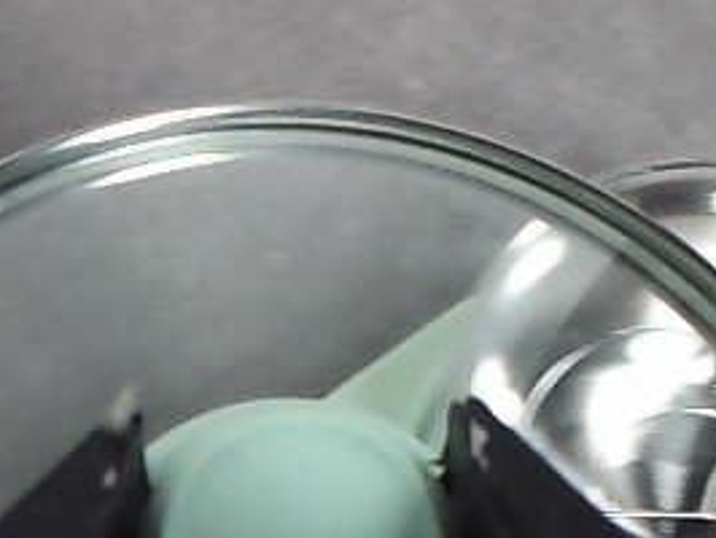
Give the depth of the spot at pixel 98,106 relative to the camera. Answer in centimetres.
48.1
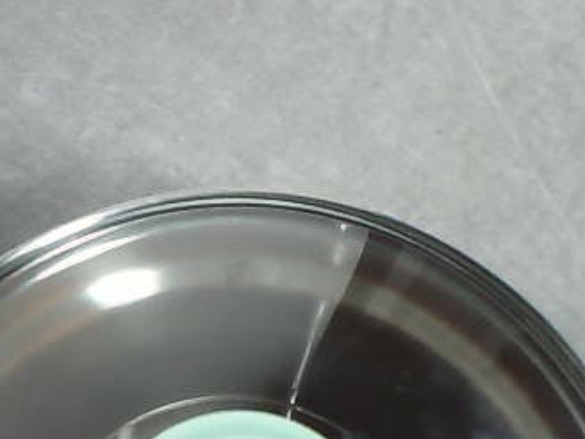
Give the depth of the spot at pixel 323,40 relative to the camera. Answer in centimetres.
39.3
